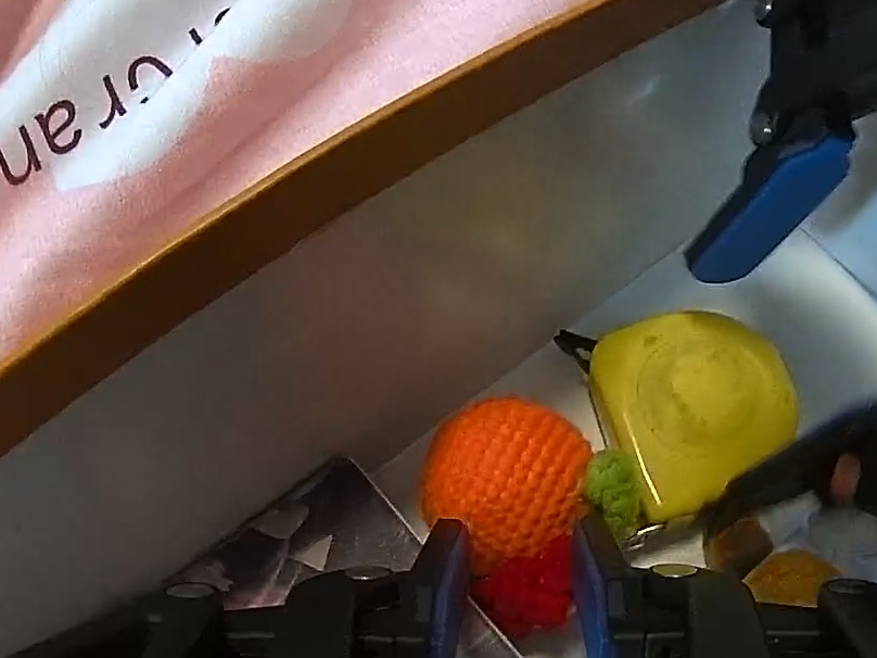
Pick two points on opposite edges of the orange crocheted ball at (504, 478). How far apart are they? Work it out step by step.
Physical span ≈ 3.4 cm
Endpoints: (448, 419), (556, 534)
Apparent span = sqrt((556 - 448)^2 + (534 - 419)^2) = 158 px
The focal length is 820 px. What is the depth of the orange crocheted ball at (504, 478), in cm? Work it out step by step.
Distance from the camera = focal length * physical span / apparent span = 820 * 3.4 / 158 = 17.6 cm
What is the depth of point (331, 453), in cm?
17.9
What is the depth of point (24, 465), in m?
0.107
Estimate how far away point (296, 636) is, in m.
0.090
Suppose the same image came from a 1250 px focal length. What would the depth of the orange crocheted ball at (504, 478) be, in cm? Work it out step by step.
Distance from the camera = focal length * physical span / apparent span = 1250 * 3.4 / 158 = 26.9 cm
